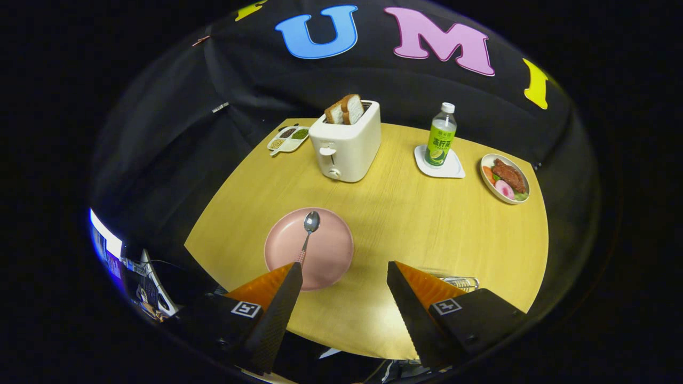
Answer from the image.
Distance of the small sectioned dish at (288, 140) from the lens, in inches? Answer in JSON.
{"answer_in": 24.4}
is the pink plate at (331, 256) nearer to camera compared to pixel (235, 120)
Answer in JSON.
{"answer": true}
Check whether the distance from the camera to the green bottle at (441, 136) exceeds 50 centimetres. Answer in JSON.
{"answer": false}
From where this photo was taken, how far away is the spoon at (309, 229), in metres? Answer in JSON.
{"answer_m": 0.380}
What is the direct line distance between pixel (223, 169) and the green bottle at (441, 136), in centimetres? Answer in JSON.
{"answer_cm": 108.0}
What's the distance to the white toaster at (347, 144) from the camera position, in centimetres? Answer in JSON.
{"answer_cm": 34.4}
